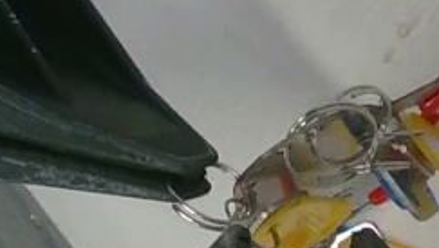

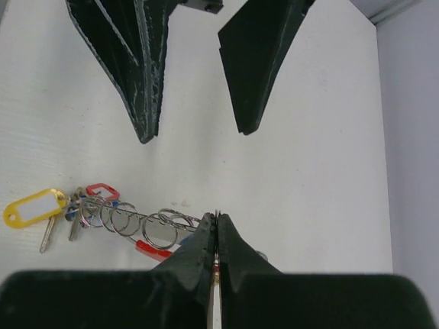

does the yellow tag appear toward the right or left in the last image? left
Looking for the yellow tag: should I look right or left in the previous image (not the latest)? right
